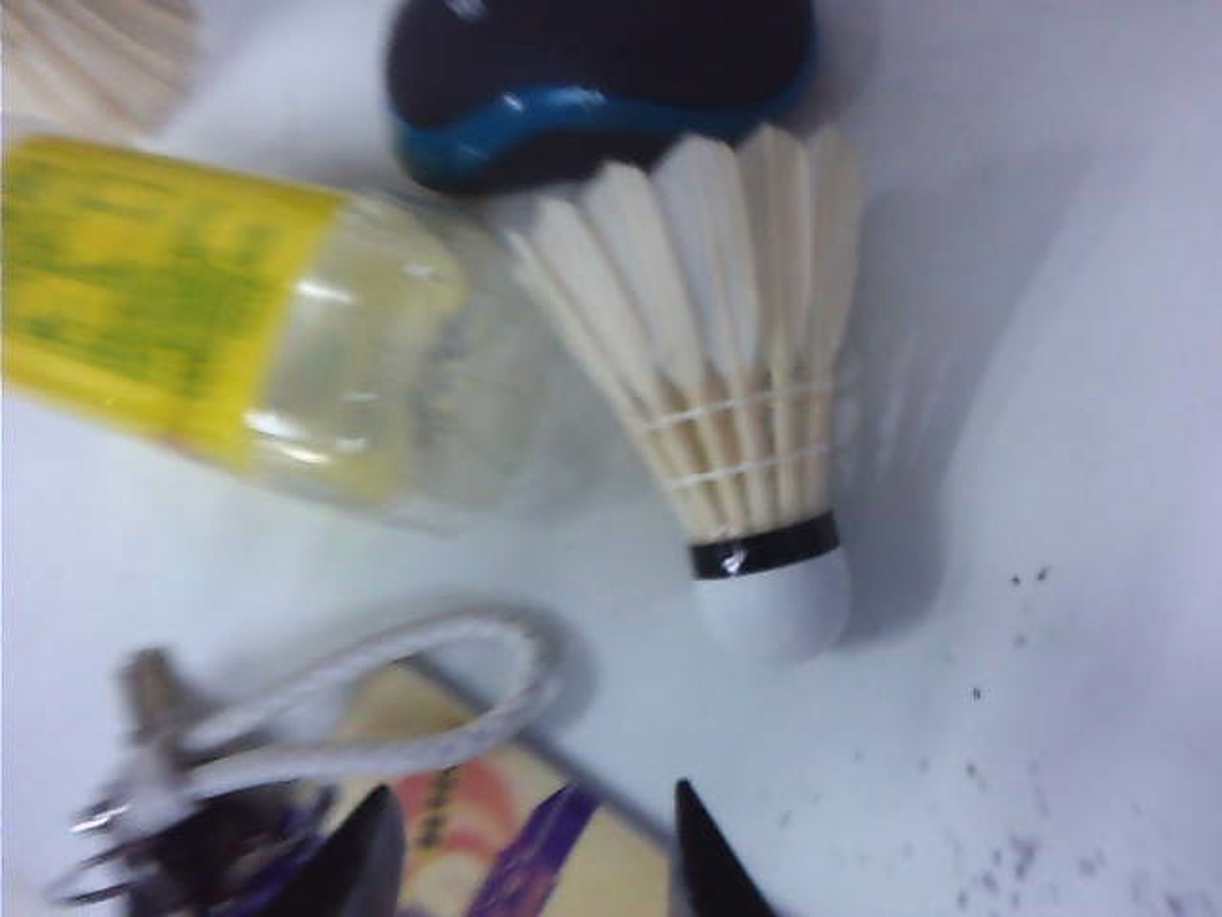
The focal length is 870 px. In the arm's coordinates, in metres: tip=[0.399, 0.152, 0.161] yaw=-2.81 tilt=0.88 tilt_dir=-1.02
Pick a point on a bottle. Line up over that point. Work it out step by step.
Bottle: at (340, 348)
Where the gripper would land: (677, 768)
Offset right in the picture ≈ -0.047 m
Offset up in the picture ≈ 0.067 m
Picture right, in the arm's axes = (cos(yaw), sin(yaw)) = (cos(-2.81), sin(-2.81)) = (-0.946, -0.326)
Picture up, in the arm's axes = (-sin(yaw), cos(yaw)) = (0.326, -0.946)
Move = offset right * picture right + offset up * picture up = -0.047 * (-0.946, -0.326) + 0.067 * (0.326, -0.946) = (0.066, -0.048) m
New position = tip + move = (0.399, 0.152) + (0.066, -0.048) = (0.465, 0.104) m
Length of the move = sqrt(0.066^2 + (-0.048)^2) = 0.082 m
Lined up before the move (within 0.02 m)? 0.082 >= 0.02, so no
